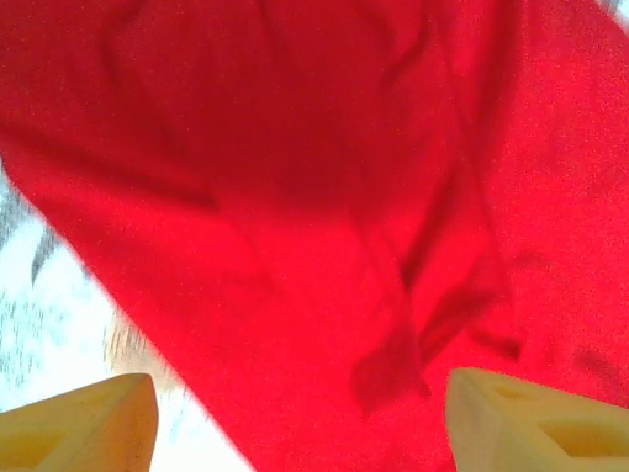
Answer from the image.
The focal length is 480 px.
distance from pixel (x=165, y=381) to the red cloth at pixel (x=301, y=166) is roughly 4.0 inches
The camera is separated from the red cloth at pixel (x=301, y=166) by 7.6 inches.
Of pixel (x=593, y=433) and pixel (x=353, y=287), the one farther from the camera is pixel (x=353, y=287).
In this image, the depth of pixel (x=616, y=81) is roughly 8.1 inches.
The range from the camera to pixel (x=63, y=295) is 7.6 inches.
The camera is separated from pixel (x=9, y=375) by 7.5 inches.
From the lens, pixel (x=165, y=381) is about 7.6 inches away.
